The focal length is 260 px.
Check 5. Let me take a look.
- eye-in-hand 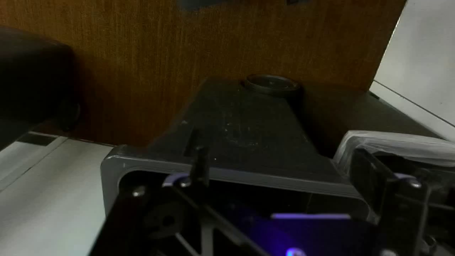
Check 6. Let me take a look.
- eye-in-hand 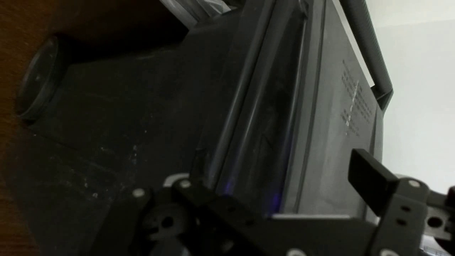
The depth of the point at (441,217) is 112 millimeters.
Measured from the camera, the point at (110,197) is 312 millimeters away.
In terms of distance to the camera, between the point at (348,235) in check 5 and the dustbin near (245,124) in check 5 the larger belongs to the dustbin near (245,124) in check 5.
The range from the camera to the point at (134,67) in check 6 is 388 millimeters.
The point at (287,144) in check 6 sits 230 millimeters from the camera.
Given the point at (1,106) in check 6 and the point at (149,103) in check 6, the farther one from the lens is the point at (1,106) in check 6.
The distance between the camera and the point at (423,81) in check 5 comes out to 841 millimeters.
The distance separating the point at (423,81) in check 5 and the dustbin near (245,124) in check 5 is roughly 620 millimeters.
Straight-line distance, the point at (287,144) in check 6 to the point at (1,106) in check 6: 795 millimeters.
